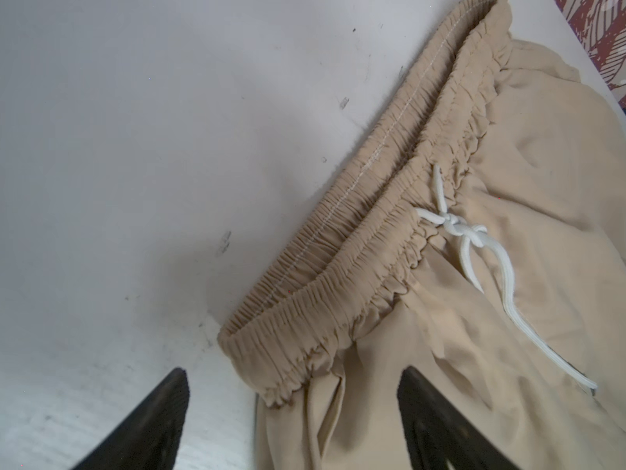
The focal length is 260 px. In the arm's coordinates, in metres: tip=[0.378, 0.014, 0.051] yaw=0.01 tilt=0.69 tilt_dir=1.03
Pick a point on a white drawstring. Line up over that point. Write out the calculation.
White drawstring: pixel (472, 234)
Spot straight below the gripper: (262, 353)
Error right in the image ≈ 0.129 m
Error up in the image ≈ 0.054 m
Image right, in the arm's axes = (cos(yaw), sin(yaw)) = (cos(0.01), sin(0.01)) = (1.000, 0.010)
Image up, in the arm's axes = (-sin(yaw), cos(yaw)) = (-0.010, 1.000)
Move = error right × image right + error up × image up = 0.129 × (1.000, 0.010) + 0.054 × (-0.010, 1.000) = (0.128, 0.055) m
Target = tip + move = (0.378, 0.014) + (0.128, 0.055) = (0.506, 0.069) m
Distance to move = √(0.128² + 0.055²) = 0.139 m
Lined up to begin with (within 0.02 m)? 0.139 ≥ 0.02, so no
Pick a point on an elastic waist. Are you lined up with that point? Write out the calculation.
Elastic waist: pixel (318, 300)
Spot straight below the gripper: (262, 353)
Error right in the image ≈ 0.029 m
Error up in the image ≈ 0.021 m
Image right, in the arm's axes = (cos(yaw), sin(yaw)) = (cos(0.01), sin(0.01)) = (1.000, 0.010)
Image up, in the arm's axes = (-sin(yaw), cos(yaw)) = (-0.010, 1.000)
Move = error right × image right + error up × image up = 0.029 × (1.000, 0.010) + 0.021 × (-0.010, 1.000) = (0.029, 0.021) m
Target = tip + move = (0.378, 0.014) + (0.029, 0.021) = (0.407, 0.035) m
Distance to move = √(0.029² + 0.021²) = 0.036 m
Lined up (within 0.02 m)? 0.036 ≥ 0.02, so no
